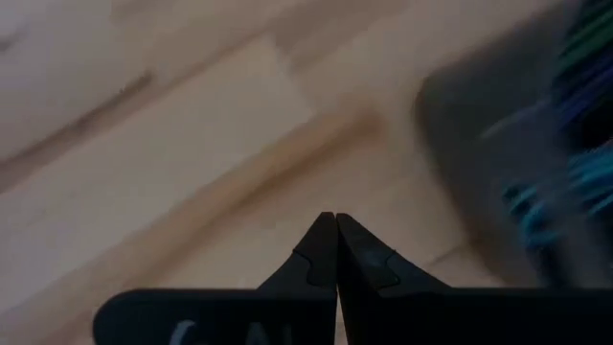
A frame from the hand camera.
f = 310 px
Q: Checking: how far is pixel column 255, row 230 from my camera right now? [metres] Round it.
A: 0.15 m
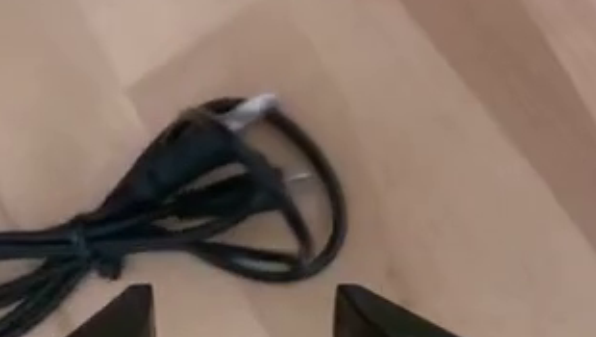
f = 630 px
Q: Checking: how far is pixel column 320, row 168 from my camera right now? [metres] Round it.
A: 0.16 m
